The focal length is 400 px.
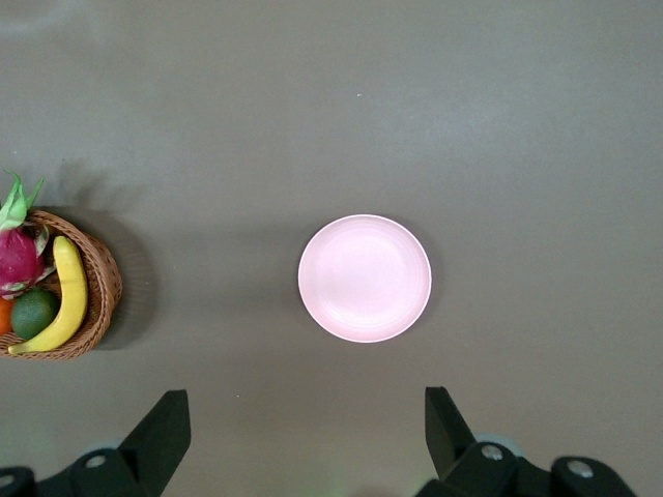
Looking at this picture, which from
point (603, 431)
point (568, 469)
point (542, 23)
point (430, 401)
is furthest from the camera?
point (603, 431)

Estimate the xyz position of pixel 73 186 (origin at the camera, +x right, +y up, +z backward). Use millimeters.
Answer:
(-426, 103, -648)

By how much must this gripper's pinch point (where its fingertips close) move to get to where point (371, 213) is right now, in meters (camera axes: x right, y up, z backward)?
(0.066, 0.114, -0.431)

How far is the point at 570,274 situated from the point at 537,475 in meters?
0.556

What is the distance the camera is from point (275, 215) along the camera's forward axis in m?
0.615

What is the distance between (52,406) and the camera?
0.746 m

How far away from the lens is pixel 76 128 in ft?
2.059

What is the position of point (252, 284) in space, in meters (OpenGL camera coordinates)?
(-0.131, -0.055, -0.643)

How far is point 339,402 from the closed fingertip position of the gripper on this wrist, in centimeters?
53.8

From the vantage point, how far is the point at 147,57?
591mm

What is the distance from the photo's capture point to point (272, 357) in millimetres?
665

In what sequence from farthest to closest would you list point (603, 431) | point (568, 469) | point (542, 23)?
point (603, 431) > point (542, 23) > point (568, 469)

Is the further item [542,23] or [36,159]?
[36,159]

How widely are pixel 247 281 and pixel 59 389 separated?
435 mm

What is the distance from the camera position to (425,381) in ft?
2.095

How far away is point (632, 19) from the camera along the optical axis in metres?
0.503

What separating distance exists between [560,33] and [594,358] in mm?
462

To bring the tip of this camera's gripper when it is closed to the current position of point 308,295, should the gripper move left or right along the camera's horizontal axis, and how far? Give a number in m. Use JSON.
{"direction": "left", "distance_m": 0.029}

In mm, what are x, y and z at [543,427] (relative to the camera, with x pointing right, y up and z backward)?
(331, -280, -629)

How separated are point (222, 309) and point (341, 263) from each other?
0.217m

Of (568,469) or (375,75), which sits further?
(375,75)

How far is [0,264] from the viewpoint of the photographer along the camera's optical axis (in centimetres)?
57.1

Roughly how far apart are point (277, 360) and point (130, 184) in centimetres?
37.0

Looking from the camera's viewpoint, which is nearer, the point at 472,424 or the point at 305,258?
the point at 305,258

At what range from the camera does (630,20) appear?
50.3cm

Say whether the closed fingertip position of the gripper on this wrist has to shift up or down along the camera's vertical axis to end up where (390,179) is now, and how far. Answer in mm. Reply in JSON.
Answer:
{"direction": "up", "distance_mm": 162}

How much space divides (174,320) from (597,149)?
69.0cm
